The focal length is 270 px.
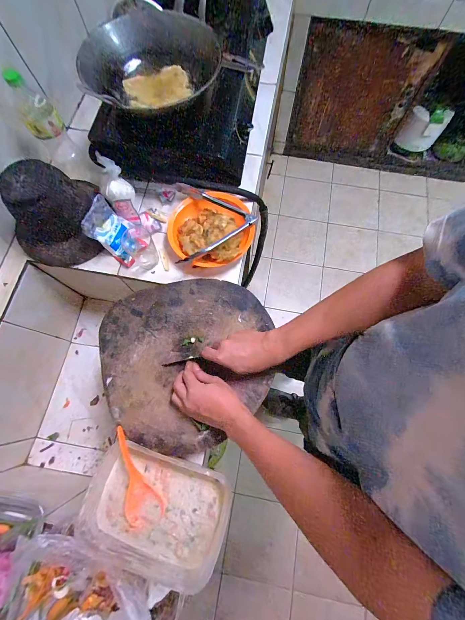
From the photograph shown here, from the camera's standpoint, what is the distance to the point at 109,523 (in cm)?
49.0

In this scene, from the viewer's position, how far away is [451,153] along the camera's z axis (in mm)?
1570

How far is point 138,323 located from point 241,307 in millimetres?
221

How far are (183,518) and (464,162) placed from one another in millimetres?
2197

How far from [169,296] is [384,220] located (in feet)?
5.24

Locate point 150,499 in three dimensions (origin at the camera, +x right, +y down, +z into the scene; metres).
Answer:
(-0.154, 0.355, 0.497)

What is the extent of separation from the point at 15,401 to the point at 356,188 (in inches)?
73.55

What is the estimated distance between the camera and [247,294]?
576 millimetres

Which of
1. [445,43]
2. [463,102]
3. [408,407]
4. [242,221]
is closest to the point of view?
[408,407]

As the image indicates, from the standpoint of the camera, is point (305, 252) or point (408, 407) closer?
point (408, 407)

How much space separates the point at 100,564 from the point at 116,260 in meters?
0.59

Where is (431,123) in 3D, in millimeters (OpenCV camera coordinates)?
(1105, -1038, 1477)

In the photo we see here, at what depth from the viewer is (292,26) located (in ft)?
3.89

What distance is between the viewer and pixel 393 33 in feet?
3.42

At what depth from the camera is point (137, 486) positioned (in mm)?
502

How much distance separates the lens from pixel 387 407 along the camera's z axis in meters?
0.29

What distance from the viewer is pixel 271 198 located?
1.60 m

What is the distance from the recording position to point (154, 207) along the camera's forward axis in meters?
0.71

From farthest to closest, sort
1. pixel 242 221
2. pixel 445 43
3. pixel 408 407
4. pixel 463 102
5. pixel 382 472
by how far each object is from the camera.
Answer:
1. pixel 463 102
2. pixel 445 43
3. pixel 242 221
4. pixel 382 472
5. pixel 408 407

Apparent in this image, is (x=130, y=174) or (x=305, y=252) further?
(x=305, y=252)

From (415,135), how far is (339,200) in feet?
1.78

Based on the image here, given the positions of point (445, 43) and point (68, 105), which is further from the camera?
point (445, 43)

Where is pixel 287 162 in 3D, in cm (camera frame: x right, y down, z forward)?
(33.9, -90.3, 162.7)
